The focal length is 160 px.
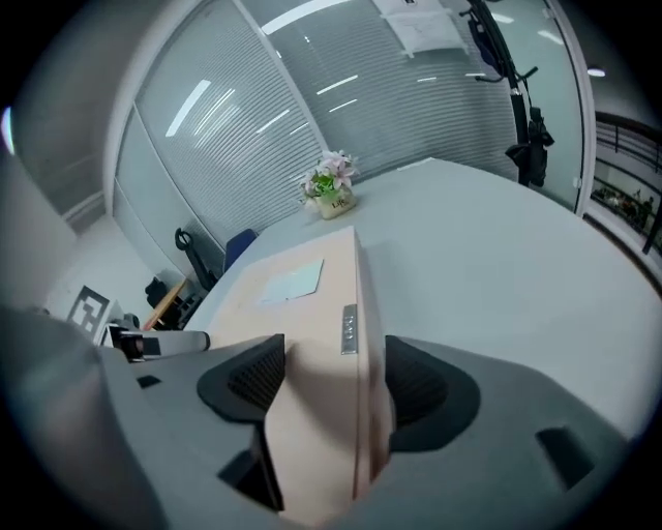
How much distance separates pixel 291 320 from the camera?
11.5cm

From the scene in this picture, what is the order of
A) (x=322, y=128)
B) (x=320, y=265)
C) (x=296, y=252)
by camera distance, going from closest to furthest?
(x=320, y=265), (x=296, y=252), (x=322, y=128)

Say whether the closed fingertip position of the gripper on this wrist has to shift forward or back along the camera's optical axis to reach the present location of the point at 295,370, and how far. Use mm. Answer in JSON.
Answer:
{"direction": "back", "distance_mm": 19}

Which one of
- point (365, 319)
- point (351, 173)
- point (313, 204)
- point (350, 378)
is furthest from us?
point (313, 204)

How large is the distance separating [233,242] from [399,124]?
1.119m

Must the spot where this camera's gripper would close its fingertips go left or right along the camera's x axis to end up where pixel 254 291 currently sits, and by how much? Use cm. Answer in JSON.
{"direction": "left", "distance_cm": 7.7}

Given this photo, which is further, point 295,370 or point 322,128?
point 322,128

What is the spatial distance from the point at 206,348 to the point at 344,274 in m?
0.210

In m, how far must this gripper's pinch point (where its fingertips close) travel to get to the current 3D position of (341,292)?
0.033

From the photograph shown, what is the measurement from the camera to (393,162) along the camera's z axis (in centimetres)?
63.0

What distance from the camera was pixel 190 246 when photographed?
926mm

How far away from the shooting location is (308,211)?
0.695 meters

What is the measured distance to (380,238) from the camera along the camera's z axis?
27.6 centimetres

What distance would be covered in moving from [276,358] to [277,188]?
87.6 cm

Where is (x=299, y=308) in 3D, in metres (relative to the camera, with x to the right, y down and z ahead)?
(-0.027, 0.038, 0.119)

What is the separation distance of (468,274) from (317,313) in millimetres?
168

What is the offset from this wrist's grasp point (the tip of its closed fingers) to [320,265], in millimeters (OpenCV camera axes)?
(-5, -48, 36)

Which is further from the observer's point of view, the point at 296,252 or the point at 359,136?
the point at 359,136

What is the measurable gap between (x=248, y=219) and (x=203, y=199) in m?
0.392

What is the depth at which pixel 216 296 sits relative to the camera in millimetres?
440

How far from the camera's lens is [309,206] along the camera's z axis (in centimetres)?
47.3

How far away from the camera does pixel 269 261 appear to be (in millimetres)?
191

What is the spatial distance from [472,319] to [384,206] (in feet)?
1.060

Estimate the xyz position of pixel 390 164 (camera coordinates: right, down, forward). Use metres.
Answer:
(0.268, -0.451, 0.639)

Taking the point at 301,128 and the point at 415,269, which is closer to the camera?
the point at 415,269

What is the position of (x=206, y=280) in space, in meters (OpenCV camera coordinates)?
(-1.011, 0.157, 1.037)

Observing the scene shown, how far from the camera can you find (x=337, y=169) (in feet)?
1.114
